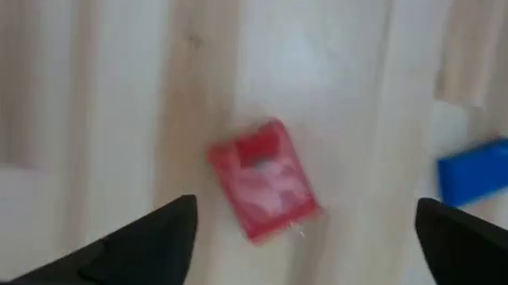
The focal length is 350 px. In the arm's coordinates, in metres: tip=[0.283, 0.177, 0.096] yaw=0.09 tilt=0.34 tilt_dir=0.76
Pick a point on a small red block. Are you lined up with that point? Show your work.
Small red block: at (261, 180)
Spot straight below the gripper: (255, 163)
Error right in the picture ~ 0.003 m
Error up in the picture ~ -0.009 m
Picture right, in the arm's axes = (cos(yaw), sin(yaw)) = (cos(0.09), sin(0.09)) = (0.996, 0.090)
Picture up, in the arm's axes = (-sin(yaw), cos(yaw)) = (-0.090, 0.996)
Move = error right * picture right + error up * picture up = 0.003 * (0.996, 0.090) + (-0.009) * (-0.090, 0.996) = (0.004, -0.009) m
New position = tip + move = (0.283, 0.177) + (0.004, -0.009) = (0.287, 0.168) m
Distance to move = sqrt(0.004**2 + (-0.009)**2) = 0.010 m
Lined up (within 0.02 m)? 0.010 < 0.02, so yes
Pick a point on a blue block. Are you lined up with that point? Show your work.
Blue block: at (479, 169)
Spot straight below the gripper: (255, 163)
Error right in the picture ~ 0.162 m
Error up in the picture ~ -0.014 m
Picture right, in the arm's axes = (cos(yaw), sin(yaw)) = (cos(0.09), sin(0.09)) = (0.996, 0.090)
Picture up, in the arm's axes = (-sin(yaw), cos(yaw)) = (-0.090, 0.996)
Move = error right * picture right + error up * picture up = 0.162 * (0.996, 0.090) + (-0.014) * (-0.090, 0.996) = (0.163, 0.001) m
New position = tip + move = (0.283, 0.177) + (0.163, 0.001) = (0.446, 0.178) m
Distance to move = sqrt(0.163**2 + 0.001**2) = 0.163 m
Lined up (within 0.02 m)? 0.163 >= 0.02, so no
